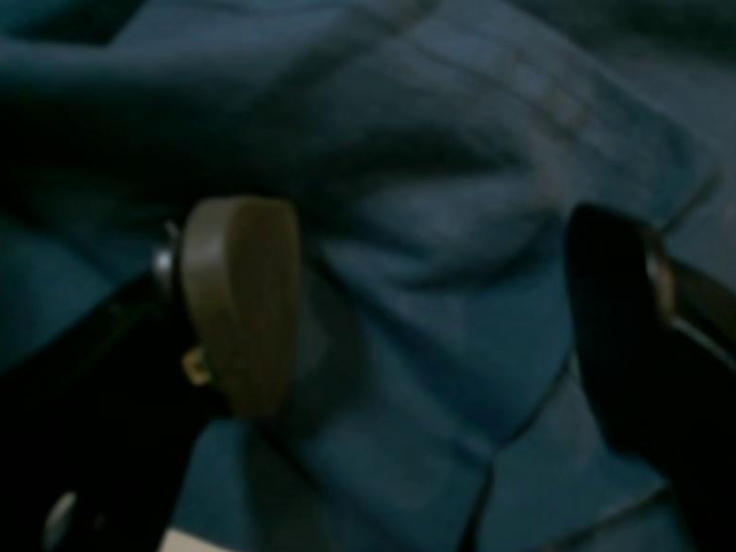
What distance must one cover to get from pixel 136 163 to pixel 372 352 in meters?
0.06

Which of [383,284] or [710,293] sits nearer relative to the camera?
[710,293]

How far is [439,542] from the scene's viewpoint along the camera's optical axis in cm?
10.1

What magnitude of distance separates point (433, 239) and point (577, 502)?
0.06 meters

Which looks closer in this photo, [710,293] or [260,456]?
[710,293]

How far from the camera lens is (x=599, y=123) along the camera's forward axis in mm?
105

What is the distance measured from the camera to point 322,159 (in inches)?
4.04

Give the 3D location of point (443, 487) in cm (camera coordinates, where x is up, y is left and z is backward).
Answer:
(-4.3, -1.5, -10.3)

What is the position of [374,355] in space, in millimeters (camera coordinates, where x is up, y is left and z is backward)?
(-17, -2, -108)

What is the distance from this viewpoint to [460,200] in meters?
0.10

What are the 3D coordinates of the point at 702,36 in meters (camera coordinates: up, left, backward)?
(0.053, -0.073, -0.104)

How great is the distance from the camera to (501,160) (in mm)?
103

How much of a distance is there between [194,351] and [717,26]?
0.404 feet

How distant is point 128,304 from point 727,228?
0.380 feet

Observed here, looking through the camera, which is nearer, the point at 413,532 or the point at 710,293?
the point at 710,293

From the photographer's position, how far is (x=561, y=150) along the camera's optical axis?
0.10 m

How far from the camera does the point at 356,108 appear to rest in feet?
0.33

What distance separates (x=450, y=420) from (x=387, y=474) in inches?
0.66

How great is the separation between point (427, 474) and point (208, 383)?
1.87 inches

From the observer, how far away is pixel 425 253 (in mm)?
103

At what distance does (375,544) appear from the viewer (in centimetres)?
10.6
